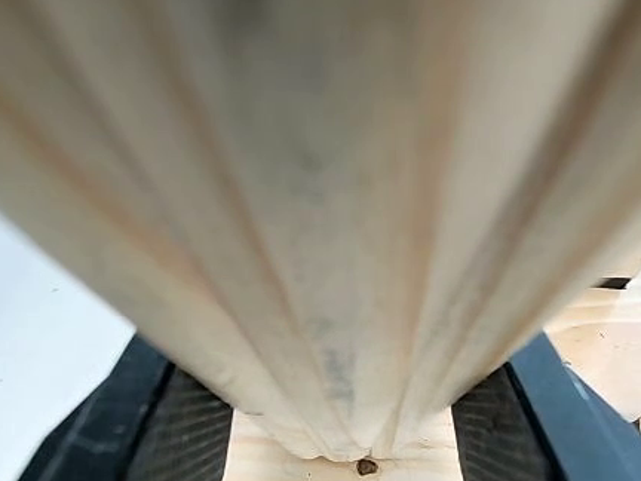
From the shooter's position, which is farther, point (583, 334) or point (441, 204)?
point (583, 334)

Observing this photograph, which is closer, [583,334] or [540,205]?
[540,205]

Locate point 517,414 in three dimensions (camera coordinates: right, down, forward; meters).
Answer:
(0.027, 0.024, 0.059)

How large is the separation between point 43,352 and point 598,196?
242 millimetres

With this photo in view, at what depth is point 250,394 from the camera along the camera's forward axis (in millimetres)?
70

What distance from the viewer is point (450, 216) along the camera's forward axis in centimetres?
4.7

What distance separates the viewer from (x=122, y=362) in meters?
0.067

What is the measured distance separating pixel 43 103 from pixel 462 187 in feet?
0.131

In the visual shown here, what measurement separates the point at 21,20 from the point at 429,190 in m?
0.038

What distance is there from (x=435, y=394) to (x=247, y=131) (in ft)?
0.163

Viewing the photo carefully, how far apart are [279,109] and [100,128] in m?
0.017

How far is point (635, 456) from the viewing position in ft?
0.175

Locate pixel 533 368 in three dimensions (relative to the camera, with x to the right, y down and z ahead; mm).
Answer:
(31, 18, 63)

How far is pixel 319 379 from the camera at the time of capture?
0.065 m

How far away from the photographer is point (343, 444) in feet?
0.297

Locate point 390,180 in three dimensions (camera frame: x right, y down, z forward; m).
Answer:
(0.007, -0.006, 0.045)

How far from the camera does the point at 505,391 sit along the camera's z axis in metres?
0.062

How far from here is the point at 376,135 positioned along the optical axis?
0.137ft

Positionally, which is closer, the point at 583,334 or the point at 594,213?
the point at 594,213

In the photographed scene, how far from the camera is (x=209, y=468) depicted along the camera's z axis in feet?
0.244

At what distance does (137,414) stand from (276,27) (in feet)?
0.164
